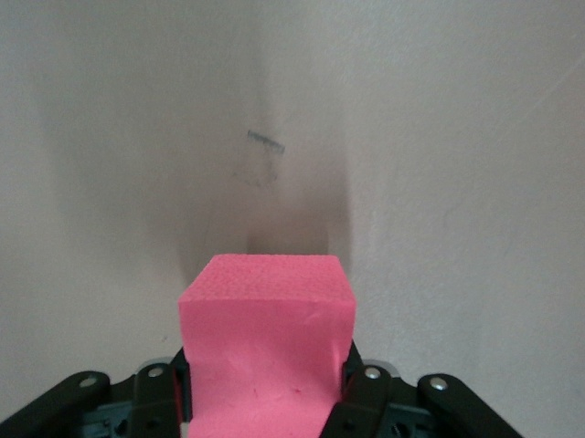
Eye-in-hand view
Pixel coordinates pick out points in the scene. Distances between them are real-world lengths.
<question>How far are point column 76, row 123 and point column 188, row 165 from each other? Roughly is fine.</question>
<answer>59mm.</answer>
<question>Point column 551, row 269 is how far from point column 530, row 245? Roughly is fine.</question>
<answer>18mm.</answer>
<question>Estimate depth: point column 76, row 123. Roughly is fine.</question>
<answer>173mm.</answer>
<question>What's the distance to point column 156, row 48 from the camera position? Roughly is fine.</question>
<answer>166mm.</answer>
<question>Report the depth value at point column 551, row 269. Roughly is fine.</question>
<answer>181mm.</answer>
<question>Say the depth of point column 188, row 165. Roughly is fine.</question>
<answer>176mm.</answer>
